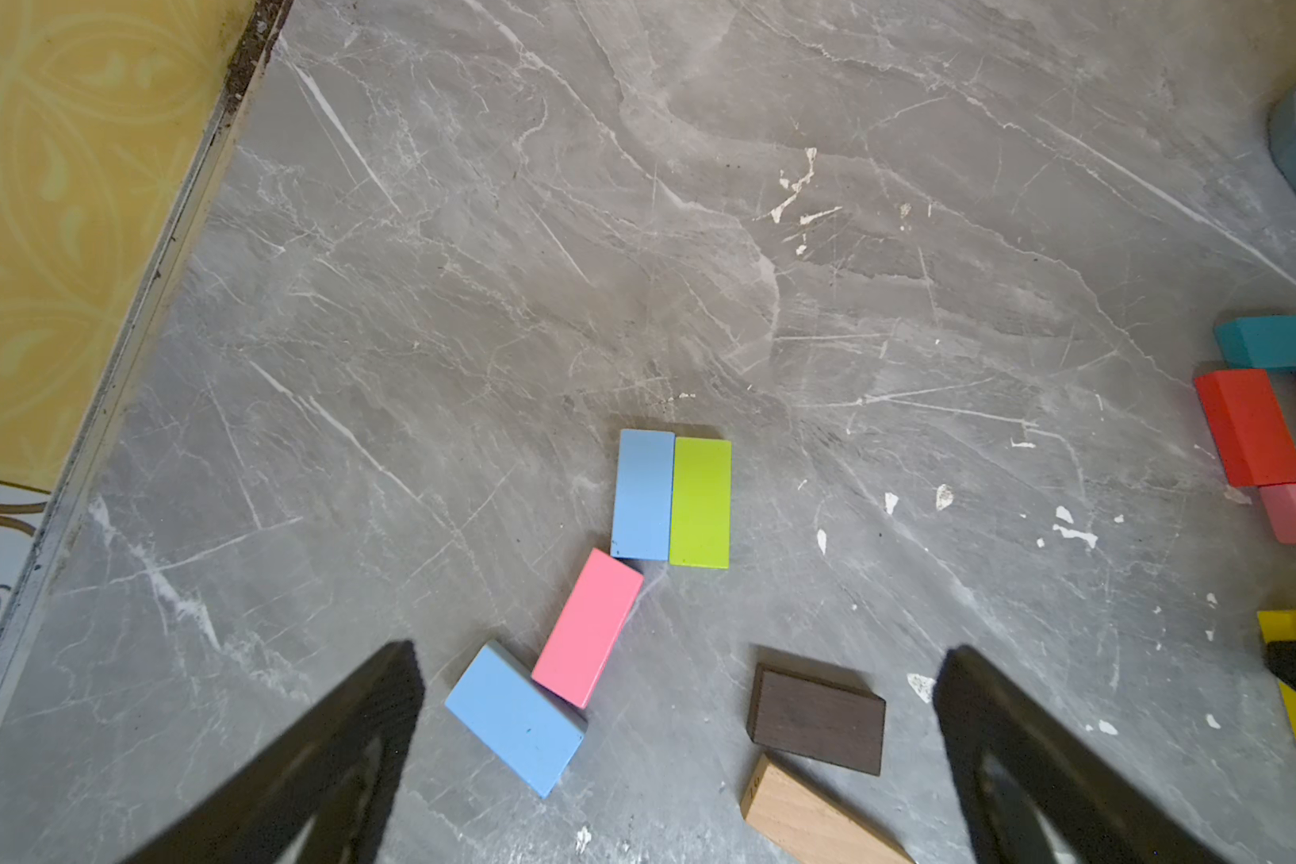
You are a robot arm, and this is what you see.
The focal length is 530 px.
In reality, the green block @ (703, 458) is 1.2 inches wide.
In reality, the pink block @ (597, 608) is 1.1 inches wide.
The Euclidean distance from the green block @ (703, 458) to the light blue block @ (518, 720) measures 5.5 inches.
The range from the camera to the pink block @ (597, 608) is 10.0 inches.
The longest visible dimension of the light blue block @ (518, 720) is 2.4 inches.
